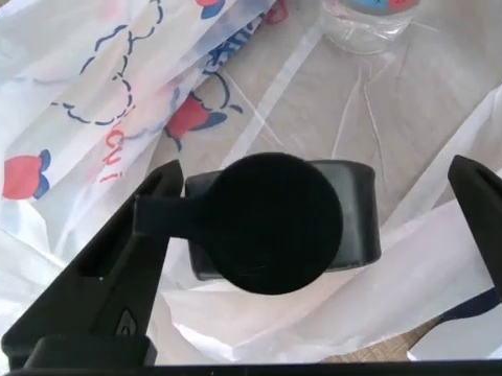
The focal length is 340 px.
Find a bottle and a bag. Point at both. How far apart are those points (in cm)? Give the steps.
Bottle: at (364, 24), depth ≈ 19.5 cm
Bag: at (492, 87), depth ≈ 19.9 cm
Difference across the image ≈ 8.3 cm
Depth difference = 19.9 - 19.5 = 0.4 cm
Distance = √(difference across the image² + depth difference²) = √(8.3² + 0.4²) = 8.3 cm
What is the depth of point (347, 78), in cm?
21.4
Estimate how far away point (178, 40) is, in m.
0.188
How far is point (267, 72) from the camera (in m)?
0.223
